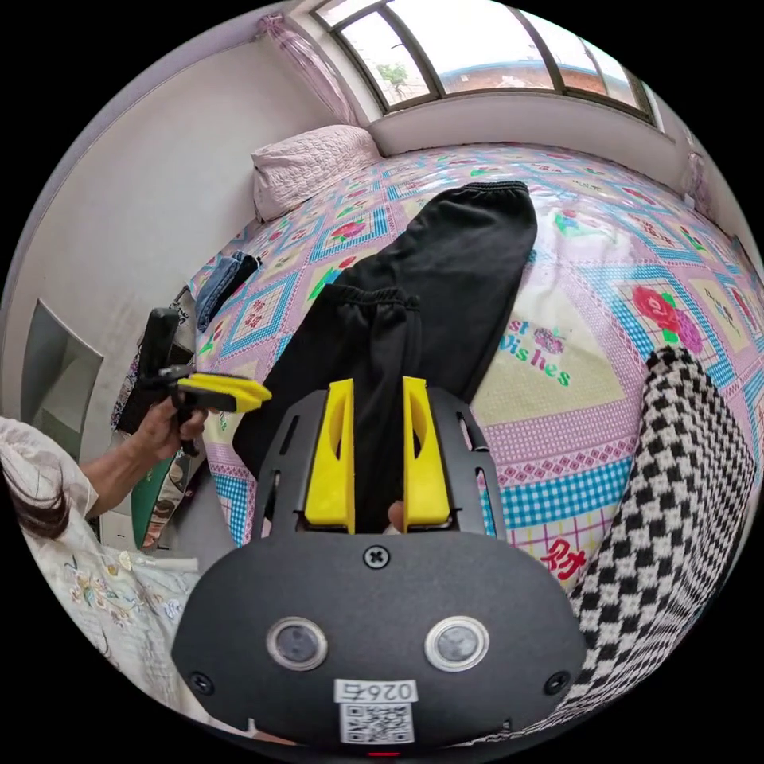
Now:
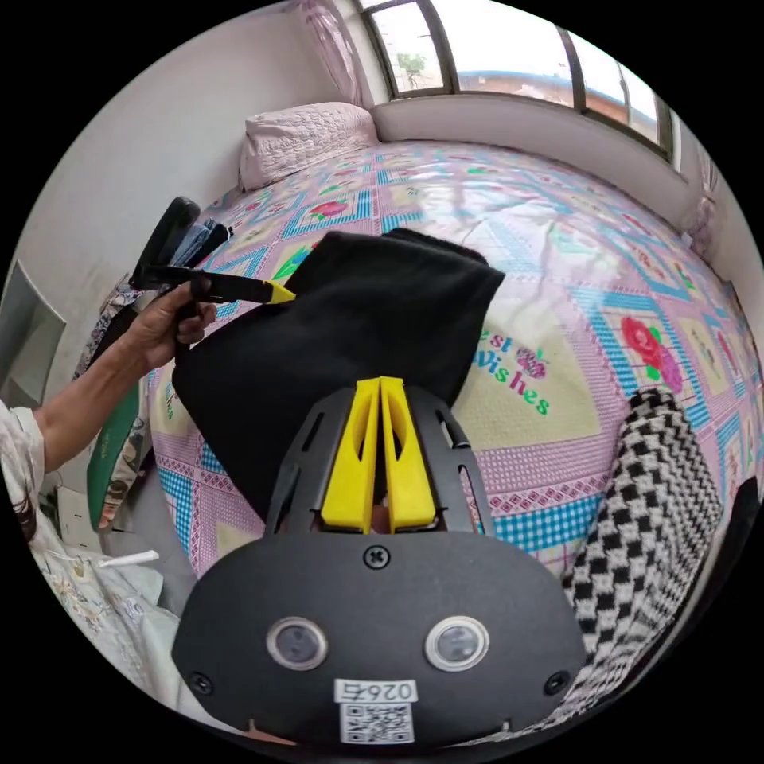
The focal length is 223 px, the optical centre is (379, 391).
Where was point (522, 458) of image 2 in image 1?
[550, 427]
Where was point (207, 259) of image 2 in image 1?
[241, 288]
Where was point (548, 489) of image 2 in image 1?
[578, 454]
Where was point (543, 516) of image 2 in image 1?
[575, 481]
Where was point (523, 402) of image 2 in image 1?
[544, 376]
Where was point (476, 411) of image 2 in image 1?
[502, 388]
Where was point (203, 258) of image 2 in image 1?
[237, 287]
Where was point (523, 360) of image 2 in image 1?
[540, 339]
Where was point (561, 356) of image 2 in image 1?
[577, 331]
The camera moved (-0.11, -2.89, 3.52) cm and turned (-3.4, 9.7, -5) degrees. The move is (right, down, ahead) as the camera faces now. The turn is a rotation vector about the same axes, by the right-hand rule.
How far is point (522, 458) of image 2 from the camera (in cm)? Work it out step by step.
Same point in image 1: (550, 427)
Lens distortion: too large to triangulate
Depth by eye ≈ 19.9 cm
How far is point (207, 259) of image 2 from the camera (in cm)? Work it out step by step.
Same point in image 1: (241, 288)
Lens distortion: too large to triangulate
Depth by eye ≈ 65.7 cm
